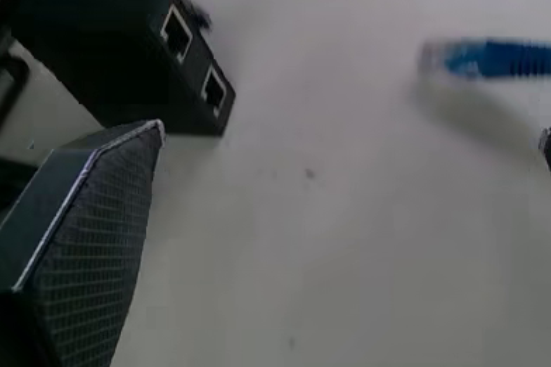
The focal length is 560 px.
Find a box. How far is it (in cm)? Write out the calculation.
Location: (128, 48)
Edge pixels: (13, 36), (215, 60)
Apparent size = sqrt((215 - 13)**2 + (60 - 36)**2) = 203 px
Physical size ~ 5.7 cm
Depth = focal length * physical size / apparent size = 560 * 5.7 / 203 = 15.7 cm
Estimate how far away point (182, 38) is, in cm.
15.6
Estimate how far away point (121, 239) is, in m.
0.080
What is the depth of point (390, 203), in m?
0.156
